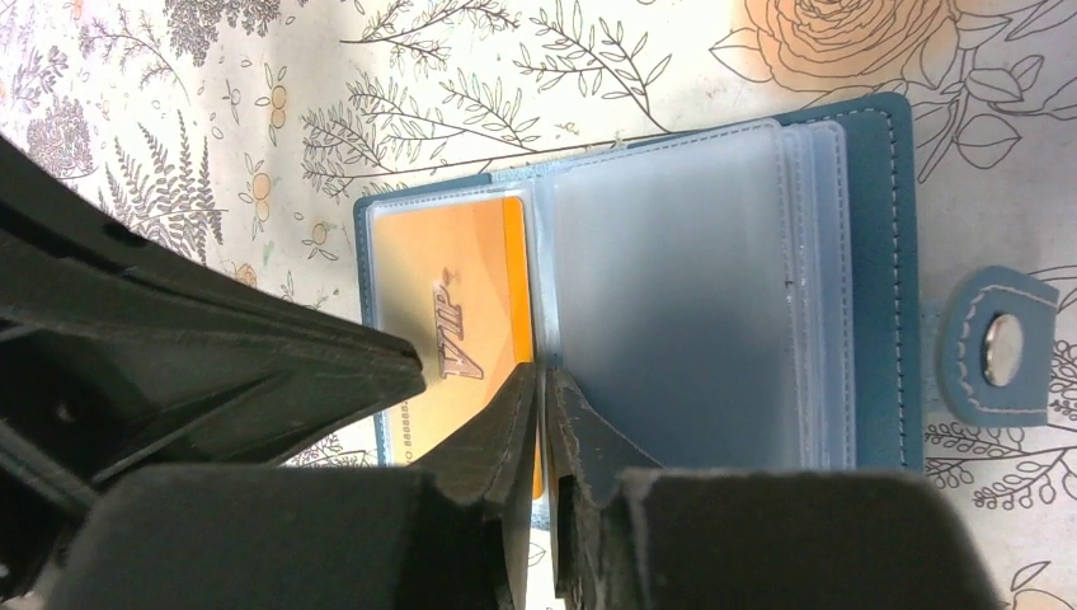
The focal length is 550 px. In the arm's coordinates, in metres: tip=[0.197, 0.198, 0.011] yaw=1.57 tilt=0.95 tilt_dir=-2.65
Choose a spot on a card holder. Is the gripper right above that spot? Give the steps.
Card holder: at (697, 272)
Spot straight below the gripper: (544, 377)
Error right in the picture ≈ 0.042 m
Error up in the picture ≈ 0.029 m
Picture right, in the arm's axes = (cos(yaw), sin(yaw)) = (cos(1.57), sin(1.57)) = (0.001, 1.000)
Picture up, in the arm's axes = (-sin(yaw), cos(yaw)) = (-1.000, 0.001)
Move = error right * picture right + error up * picture up = 0.042 * (0.001, 1.000) + 0.029 * (-1.000, 0.001) = (-0.029, 0.042) m
Goal = tip + move = (0.197, 0.198) + (-0.029, 0.042) = (0.168, 0.240) m
Distance to move = sqrt((-0.029)^2 + 0.042^2) = 0.051 m
Lined up (within 0.02 m)? 0.051 >= 0.02, so no
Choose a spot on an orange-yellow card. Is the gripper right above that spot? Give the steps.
Orange-yellow card: at (450, 250)
Spot straight below the gripper: (544, 377)
Error right in the picture ≈ -0.032 m
Error up in the picture ≈ 0.035 m
Picture right, in the arm's axes = (cos(yaw), sin(yaw)) = (cos(1.57), sin(1.57)) = (0.001, 1.000)
Picture up, in the arm's axes = (-sin(yaw), cos(yaw)) = (-1.000, 0.001)
Move = error right * picture right + error up * picture up = -0.032 * (0.001, 1.000) + 0.035 * (-1.000, 0.001) = (-0.035, -0.032) m
Goal = tip + move = (0.197, 0.198) + (-0.035, -0.032) = (0.162, 0.166) m
Distance to move = sqrt((-0.035)^2 + (-0.032)^2) = 0.047 m
Lined up (within 0.02 m)? 0.047 >= 0.02, so no
